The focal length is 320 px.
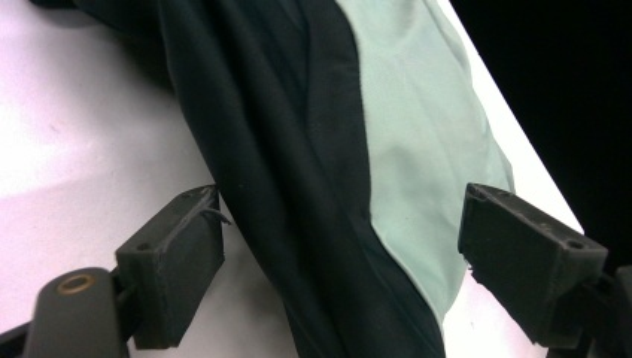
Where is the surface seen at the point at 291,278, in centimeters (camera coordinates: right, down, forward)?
(-0.7, 2.6, 8.6)

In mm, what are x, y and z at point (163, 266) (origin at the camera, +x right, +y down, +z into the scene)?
(-30, 17, 62)

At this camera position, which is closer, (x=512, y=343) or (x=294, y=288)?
(x=294, y=288)

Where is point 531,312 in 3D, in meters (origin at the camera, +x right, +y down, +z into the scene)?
(0.047, 0.029, 0.071)

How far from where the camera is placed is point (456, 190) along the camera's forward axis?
147mm

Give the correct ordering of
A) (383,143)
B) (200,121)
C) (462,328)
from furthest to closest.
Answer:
(462,328) → (383,143) → (200,121)

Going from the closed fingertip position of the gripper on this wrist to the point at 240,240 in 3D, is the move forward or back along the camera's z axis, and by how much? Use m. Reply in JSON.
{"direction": "forward", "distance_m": 0.029}

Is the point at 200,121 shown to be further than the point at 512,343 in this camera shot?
No

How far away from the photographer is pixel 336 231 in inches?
3.55

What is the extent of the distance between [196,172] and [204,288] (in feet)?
0.221

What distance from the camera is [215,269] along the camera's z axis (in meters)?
0.094

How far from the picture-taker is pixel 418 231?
5.67 inches

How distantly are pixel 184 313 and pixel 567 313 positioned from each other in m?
0.081

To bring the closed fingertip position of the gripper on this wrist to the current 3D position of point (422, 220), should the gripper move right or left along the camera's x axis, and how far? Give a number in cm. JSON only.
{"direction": "right", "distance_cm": 3.8}

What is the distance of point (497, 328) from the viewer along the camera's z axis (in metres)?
0.232

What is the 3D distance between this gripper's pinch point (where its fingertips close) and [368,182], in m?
0.019

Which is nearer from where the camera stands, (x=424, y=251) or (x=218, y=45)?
(x=218, y=45)

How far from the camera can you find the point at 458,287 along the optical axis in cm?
16.4

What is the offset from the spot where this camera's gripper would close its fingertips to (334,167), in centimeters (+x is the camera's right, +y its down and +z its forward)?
(-0.3, -1.2, 0.9)

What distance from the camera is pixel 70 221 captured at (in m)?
0.109

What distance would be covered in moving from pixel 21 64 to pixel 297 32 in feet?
0.328

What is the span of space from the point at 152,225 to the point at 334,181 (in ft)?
0.219

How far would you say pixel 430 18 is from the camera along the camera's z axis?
168 millimetres

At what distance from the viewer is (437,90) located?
14.8 centimetres

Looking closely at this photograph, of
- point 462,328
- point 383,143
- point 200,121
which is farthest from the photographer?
point 462,328

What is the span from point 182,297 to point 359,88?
0.330ft

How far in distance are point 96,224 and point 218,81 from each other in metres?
0.075
